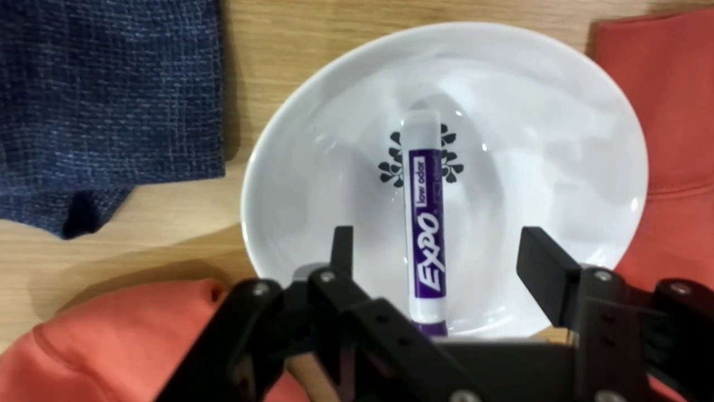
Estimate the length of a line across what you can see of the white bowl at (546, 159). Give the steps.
Real size ≈ 13.7 cm
Opposite edges: (272, 118), (636, 226)
Size in the image = √((636 - 272)² + (226 - 118)²) = 380 px
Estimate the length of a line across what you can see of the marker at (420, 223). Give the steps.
Real size ≈ 1.6 cm
Opposite edges: (406, 224), (443, 222)
Size in the image = √((443 - 406)² + (224 - 222)²) = 37 px
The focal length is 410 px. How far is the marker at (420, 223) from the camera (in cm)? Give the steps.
Distance from the camera = focal length · real size / size in the image = 410 · 1.6 / 37 = 17.7 cm
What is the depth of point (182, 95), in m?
0.181
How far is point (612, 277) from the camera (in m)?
0.120
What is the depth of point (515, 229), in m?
0.202
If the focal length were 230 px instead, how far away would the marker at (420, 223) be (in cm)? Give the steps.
Distance from the camera = focal length · real size / size in the image = 230 · 1.6 / 37 = 9.9 cm
